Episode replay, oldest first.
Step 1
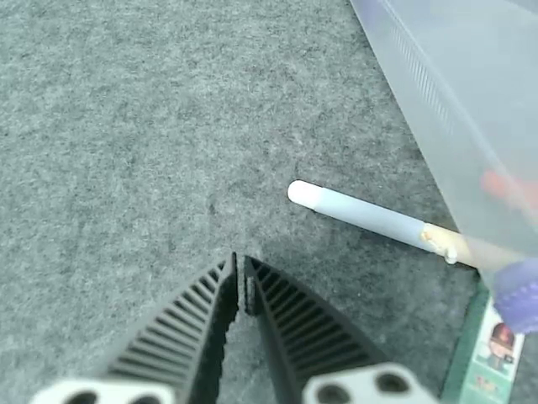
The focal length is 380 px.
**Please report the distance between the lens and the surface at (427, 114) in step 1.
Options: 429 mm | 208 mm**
208 mm

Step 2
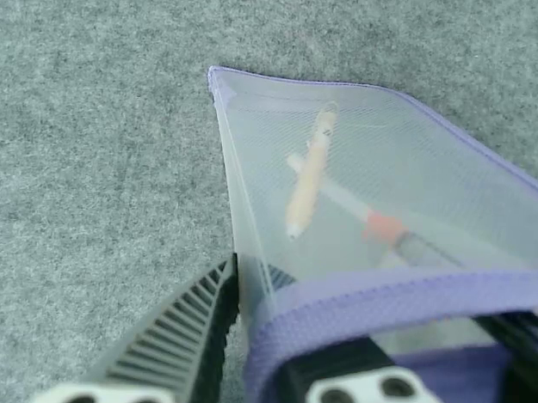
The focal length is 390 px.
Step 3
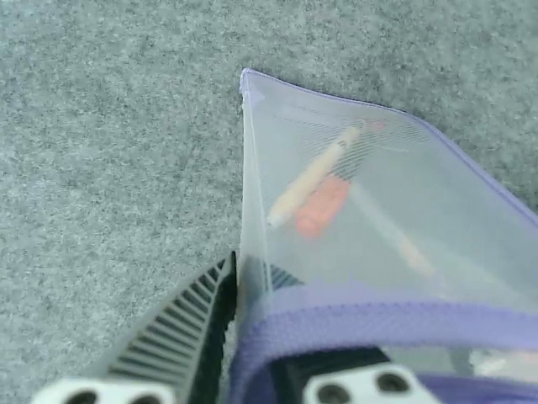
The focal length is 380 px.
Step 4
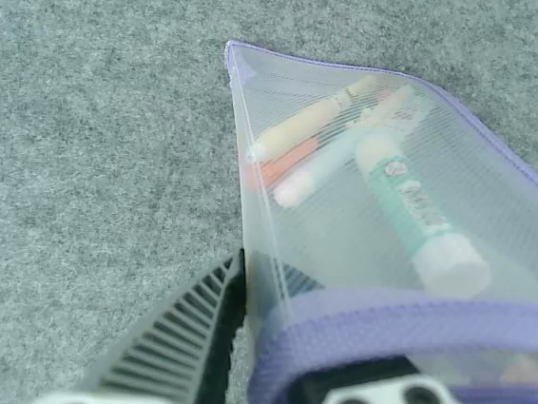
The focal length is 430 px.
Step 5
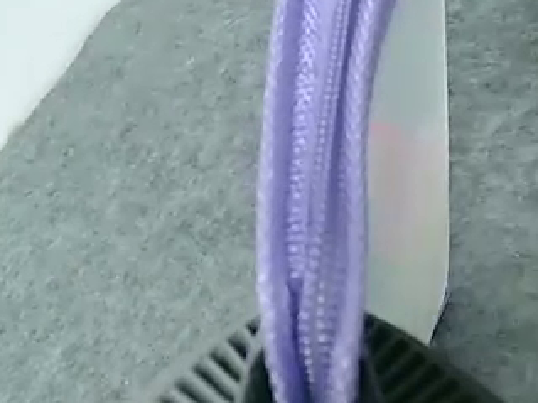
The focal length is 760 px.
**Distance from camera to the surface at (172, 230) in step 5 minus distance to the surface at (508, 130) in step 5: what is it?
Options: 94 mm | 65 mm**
65 mm

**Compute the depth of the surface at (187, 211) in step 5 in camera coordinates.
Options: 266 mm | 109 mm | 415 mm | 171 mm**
415 mm

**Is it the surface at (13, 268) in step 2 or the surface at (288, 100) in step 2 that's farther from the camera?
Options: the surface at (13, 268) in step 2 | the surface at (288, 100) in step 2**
the surface at (13, 268) in step 2

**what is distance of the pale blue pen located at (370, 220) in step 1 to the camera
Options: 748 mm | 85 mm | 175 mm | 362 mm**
175 mm

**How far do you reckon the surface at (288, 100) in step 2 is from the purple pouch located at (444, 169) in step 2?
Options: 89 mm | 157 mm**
89 mm

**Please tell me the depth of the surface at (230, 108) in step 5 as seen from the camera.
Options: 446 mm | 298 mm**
446 mm

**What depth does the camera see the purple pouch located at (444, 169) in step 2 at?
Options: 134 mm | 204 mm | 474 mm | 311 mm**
204 mm

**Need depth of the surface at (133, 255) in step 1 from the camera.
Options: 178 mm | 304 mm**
178 mm

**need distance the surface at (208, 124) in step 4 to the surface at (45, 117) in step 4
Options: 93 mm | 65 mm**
93 mm

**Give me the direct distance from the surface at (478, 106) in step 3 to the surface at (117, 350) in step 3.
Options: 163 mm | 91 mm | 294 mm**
294 mm

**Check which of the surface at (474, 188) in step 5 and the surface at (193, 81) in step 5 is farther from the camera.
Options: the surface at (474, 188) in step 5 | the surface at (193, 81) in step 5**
the surface at (193, 81) in step 5

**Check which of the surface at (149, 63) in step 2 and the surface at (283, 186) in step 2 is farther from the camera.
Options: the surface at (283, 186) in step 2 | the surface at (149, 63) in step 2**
the surface at (149, 63) in step 2

